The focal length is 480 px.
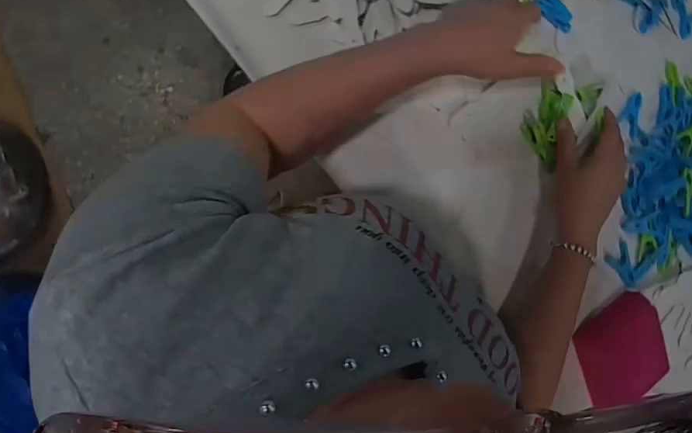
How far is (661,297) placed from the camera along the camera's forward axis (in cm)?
50.0

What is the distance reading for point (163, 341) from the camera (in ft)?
0.58

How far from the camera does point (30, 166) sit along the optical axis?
3.425ft

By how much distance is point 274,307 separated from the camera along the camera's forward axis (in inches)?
8.77

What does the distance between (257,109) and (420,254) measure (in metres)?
0.17

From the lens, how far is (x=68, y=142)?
1.17 metres

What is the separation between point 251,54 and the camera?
49.4cm

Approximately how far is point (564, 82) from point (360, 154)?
0.24m

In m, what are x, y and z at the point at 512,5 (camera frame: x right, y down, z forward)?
(0.165, -0.187, 0.399)

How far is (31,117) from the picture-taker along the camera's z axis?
1.16m

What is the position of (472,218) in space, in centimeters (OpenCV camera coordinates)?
(13.2, 0.5, 48.5)

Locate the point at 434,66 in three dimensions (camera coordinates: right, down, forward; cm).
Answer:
(7.8, -12.3, 38.5)

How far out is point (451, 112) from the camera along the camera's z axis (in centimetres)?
48.7

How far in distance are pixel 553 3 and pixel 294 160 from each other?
35.3 centimetres

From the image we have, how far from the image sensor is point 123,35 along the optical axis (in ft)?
3.82
